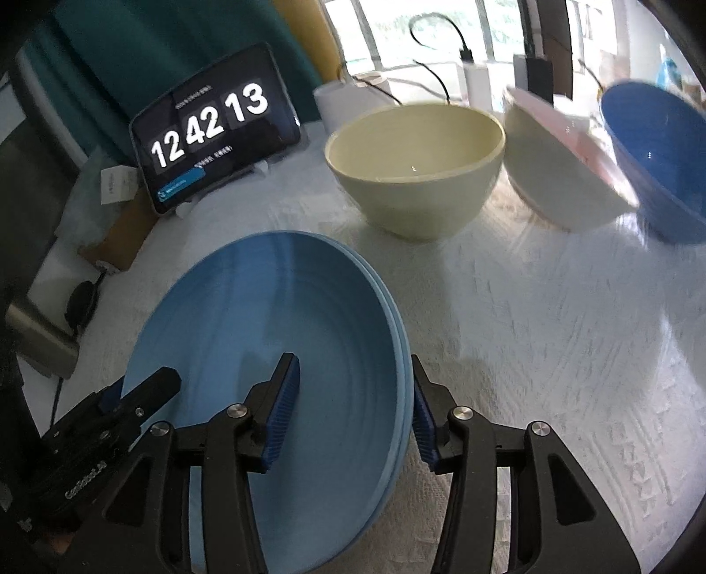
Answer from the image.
(1) For this image, determine the depth of the spot at pixel (396,489). Measure in mm. Digits only.
Solution: 104
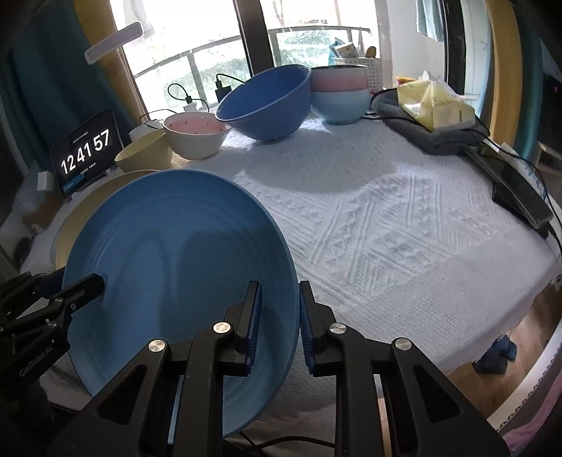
(2) For this image, determine the depth of the spot at pixel (222,101). Measure in mm. Digits only.
Solution: 324
